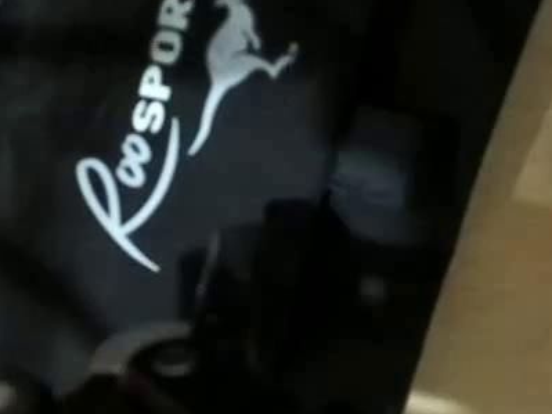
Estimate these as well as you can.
Prompt: Camera-to-point at (241, 24) range (cm)?
Response: 17.2 centimeters.

Prompt: Depth reading at the point at (479, 324) (cm)?
Response: 20.8 centimeters.

Prompt: Could you figure out which of the point at (388, 132) and the point at (432, 392) is farther away?
Response: The point at (432, 392).

Prompt: Work out how far the point at (363, 288) is from the camera's viewpoint. (in cm)
Response: 19.6 centimeters.

Prompt: Give me the direct distance from the point at (479, 324) to the point at (363, 288). (in cm)
Response: 2.9 centimeters.

